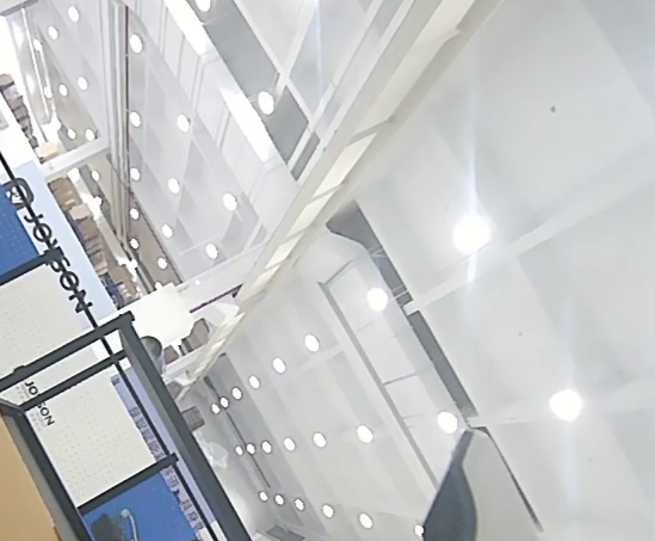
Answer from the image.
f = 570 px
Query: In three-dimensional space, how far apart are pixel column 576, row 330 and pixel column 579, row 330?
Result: 2 centimetres
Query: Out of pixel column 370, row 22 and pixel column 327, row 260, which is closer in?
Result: pixel column 370, row 22
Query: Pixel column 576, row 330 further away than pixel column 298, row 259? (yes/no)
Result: no
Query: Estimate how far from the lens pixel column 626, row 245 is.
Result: 484 centimetres
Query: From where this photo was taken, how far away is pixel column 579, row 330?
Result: 511 centimetres
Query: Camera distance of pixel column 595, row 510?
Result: 514 centimetres
